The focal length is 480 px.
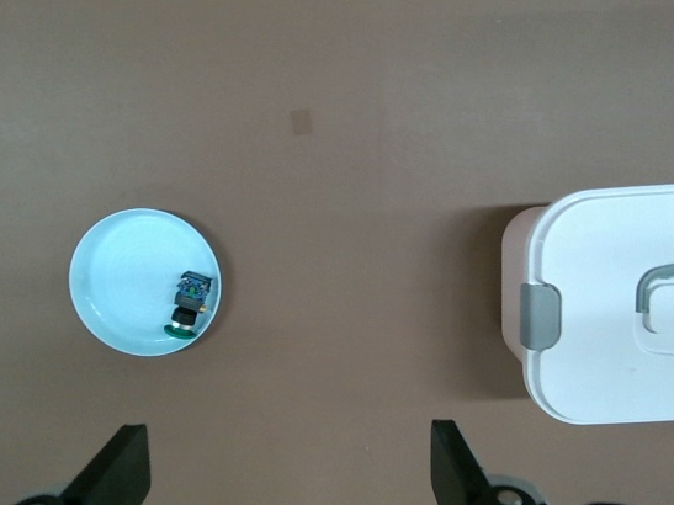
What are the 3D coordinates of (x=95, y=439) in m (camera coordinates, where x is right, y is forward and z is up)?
(-0.321, 0.620, -0.248)

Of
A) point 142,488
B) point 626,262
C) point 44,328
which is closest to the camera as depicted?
point 142,488

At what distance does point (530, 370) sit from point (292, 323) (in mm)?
282

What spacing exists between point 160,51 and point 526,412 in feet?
2.128

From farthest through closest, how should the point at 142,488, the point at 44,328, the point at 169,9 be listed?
the point at 44,328, the point at 169,9, the point at 142,488

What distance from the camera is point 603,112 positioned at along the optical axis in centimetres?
58.6

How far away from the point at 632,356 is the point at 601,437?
0.791 ft

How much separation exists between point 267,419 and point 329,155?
35.0cm

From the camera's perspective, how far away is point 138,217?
577mm

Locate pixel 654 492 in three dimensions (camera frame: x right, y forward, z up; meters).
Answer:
(0.433, 0.660, -0.327)

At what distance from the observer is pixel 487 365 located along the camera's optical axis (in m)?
0.626

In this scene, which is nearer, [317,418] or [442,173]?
[442,173]

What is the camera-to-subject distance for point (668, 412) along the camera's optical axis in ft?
1.569

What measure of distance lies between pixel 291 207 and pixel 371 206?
9.9 cm

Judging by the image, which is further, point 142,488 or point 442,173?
point 442,173

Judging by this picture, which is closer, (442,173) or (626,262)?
(626,262)

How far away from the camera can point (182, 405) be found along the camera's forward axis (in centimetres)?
61.8

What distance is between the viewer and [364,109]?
574mm

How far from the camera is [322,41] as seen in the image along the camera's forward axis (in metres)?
0.561

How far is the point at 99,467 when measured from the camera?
0.396ft

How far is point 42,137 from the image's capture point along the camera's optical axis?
0.564m

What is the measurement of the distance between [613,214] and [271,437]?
0.479 m

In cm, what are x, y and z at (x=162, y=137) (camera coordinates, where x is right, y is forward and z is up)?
(-21.2, 56.9, 13.9)
